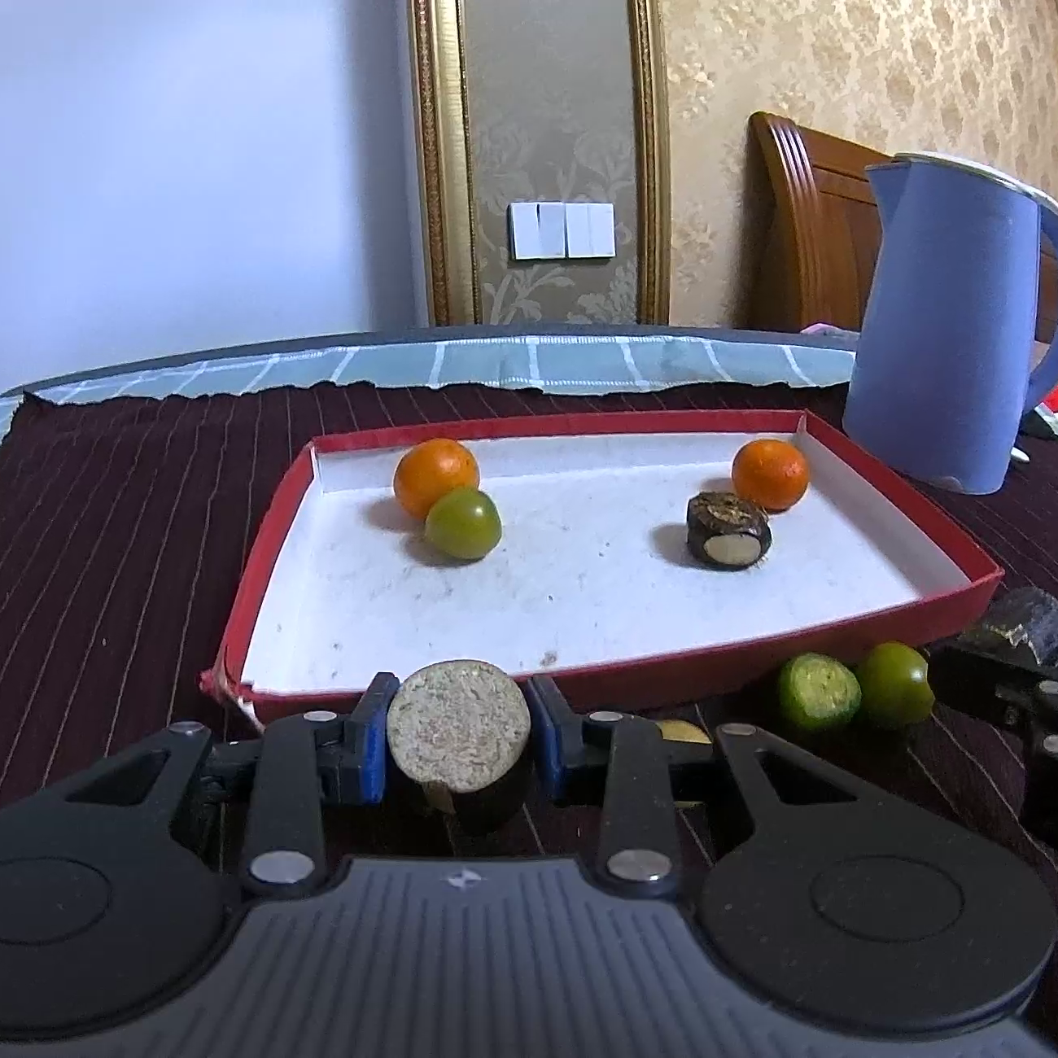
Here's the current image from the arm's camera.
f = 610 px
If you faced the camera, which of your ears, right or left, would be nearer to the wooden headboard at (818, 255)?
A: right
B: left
B
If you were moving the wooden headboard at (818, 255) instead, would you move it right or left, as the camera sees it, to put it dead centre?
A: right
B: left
B
